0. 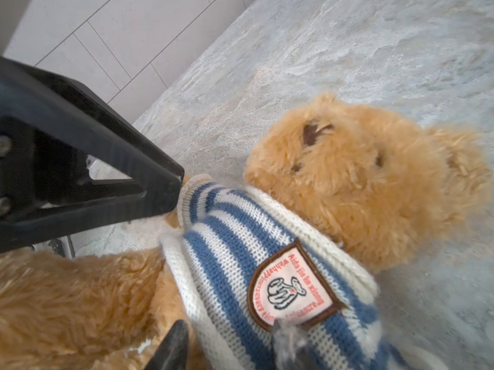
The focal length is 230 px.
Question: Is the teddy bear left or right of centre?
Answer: Right.

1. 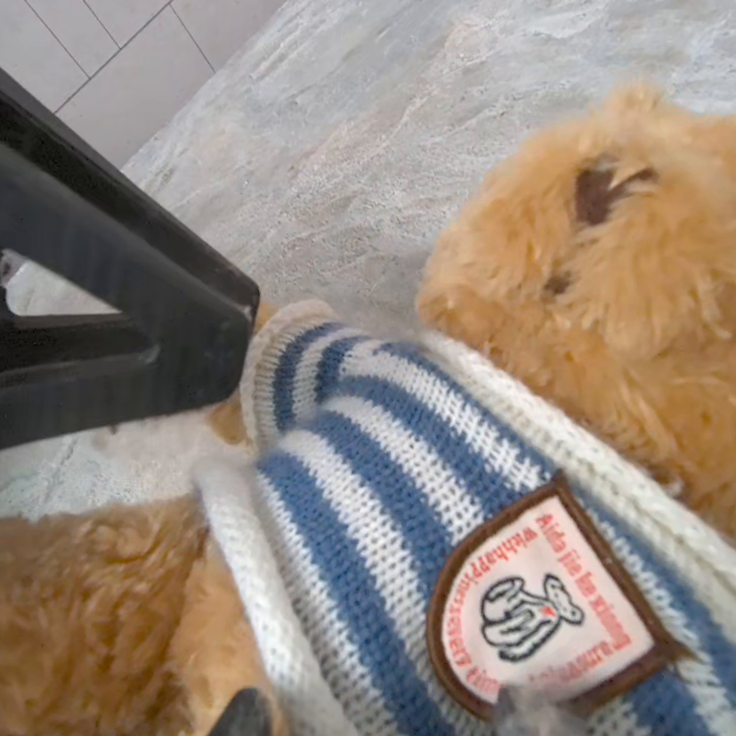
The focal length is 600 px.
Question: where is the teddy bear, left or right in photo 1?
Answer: Right.

